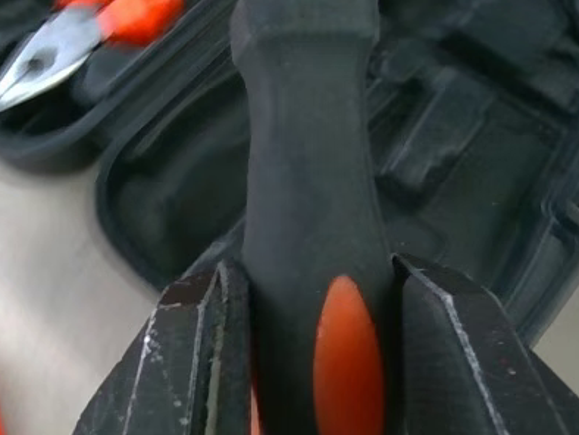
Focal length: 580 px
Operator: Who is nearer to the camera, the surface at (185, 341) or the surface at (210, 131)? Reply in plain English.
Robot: Comparing the surface at (185, 341) with the surface at (210, 131), the nearer to the camera is the surface at (185, 341).
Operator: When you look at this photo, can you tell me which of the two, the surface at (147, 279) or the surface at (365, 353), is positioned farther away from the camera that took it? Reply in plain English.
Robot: Between the surface at (147, 279) and the surface at (365, 353), the object deeper in the scene is the surface at (147, 279).
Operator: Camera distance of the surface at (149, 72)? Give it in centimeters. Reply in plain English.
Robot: The surface at (149, 72) is at a depth of 19.2 cm.
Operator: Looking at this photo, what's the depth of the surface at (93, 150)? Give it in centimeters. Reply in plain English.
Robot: The surface at (93, 150) appears at a camera distance of 19.2 cm.
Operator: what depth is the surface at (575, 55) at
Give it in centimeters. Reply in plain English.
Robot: In this image, the depth of the surface at (575, 55) is roughly 23.3 cm.
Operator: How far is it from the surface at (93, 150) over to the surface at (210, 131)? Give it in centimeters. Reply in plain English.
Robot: A string stretched from the surface at (93, 150) to the surface at (210, 131) would measure 4.0 cm.
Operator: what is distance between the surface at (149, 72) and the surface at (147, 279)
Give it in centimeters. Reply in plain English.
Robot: distance from the surface at (149, 72) to the surface at (147, 279) is roughly 6.8 cm
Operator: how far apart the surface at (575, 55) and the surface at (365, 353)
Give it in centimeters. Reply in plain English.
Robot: In the real scene, the surface at (575, 55) and the surface at (365, 353) are separated by 19.8 cm, point to point.
